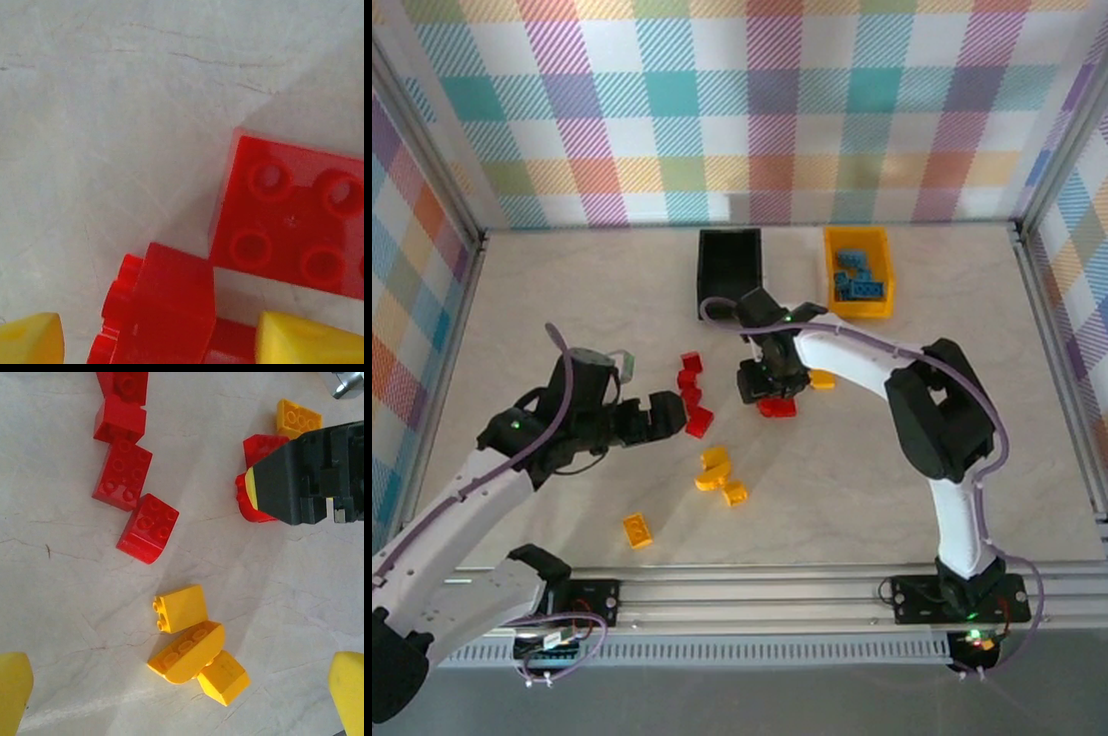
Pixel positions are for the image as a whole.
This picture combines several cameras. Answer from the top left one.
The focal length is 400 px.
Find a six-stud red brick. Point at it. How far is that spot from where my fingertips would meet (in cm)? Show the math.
Where the fingertips would meet: at (157, 332), depth ≈ 9.3 cm
Six-stud red brick: at (334, 232), depth ≈ 8.8 cm
Ahead = object depth - fingertip depth = 8.8 - 9.3 = -0.5 cm
Right of the fingertips ≈ 3.9 cm
Down from the fingertips ≈ -2.4 cm
Distance = √(ahead² + right² + down²) = √((-0.5)² + 3.9² + (-2.4)²) = 4.6 cm
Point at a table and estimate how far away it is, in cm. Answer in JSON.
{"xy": [85, 90], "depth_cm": 10.8}
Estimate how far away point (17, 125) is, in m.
0.112
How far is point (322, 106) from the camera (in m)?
0.101
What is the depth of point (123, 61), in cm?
10.4
